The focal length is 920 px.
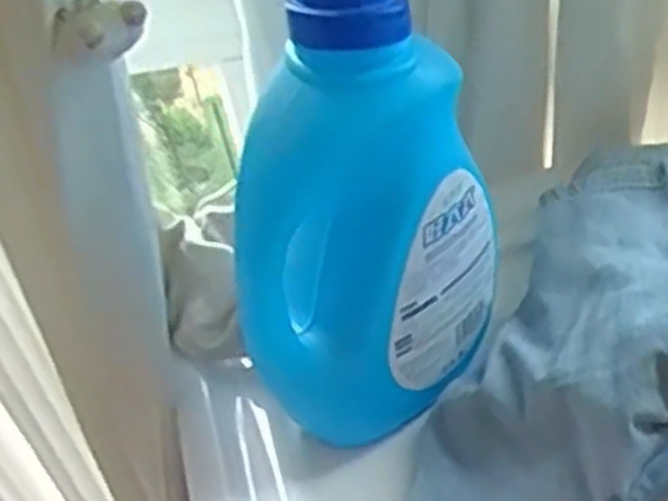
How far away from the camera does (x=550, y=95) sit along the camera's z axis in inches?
30.24

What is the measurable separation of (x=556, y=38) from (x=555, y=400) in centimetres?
33.7

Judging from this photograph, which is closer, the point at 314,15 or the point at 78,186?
the point at 314,15

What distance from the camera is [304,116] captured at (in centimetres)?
49.0

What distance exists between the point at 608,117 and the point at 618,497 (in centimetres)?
39.3

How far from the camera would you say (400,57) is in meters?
0.48

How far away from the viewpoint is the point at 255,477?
0.61m

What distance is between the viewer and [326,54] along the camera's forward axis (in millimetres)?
475

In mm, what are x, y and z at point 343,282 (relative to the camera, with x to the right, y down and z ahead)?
(9, 18, 550)

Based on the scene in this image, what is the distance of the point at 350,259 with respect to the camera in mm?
542

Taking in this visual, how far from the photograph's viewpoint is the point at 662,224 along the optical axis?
23.85 inches

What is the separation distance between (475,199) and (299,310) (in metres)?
0.12

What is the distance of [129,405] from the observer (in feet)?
2.46

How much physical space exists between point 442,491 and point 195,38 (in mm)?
548

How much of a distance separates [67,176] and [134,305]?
4.60 inches

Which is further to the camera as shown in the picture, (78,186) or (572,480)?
(78,186)

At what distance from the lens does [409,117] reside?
50.3 cm

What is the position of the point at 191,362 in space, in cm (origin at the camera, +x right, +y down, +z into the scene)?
(-9.4, 8.1, 70.8)

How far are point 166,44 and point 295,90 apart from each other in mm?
468

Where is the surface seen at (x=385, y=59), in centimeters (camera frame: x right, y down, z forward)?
(2.9, -9.3, 48.1)
